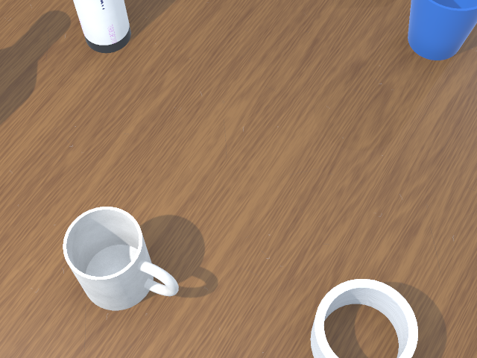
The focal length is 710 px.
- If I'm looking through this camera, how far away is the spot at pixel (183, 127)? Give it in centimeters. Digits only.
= 79.9
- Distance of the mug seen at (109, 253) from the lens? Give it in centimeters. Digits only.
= 72.4
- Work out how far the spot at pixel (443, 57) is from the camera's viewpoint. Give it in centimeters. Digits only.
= 83.4
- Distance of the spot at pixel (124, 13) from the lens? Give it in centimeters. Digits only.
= 81.9
